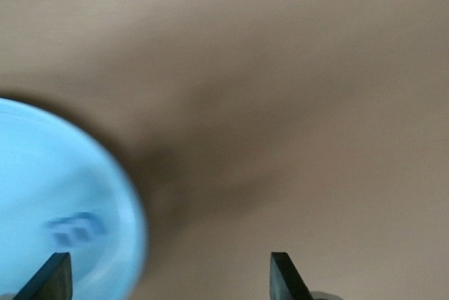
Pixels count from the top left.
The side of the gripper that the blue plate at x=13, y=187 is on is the left.
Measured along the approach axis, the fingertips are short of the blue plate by seven centimetres.
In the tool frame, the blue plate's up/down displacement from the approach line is two centimetres up.
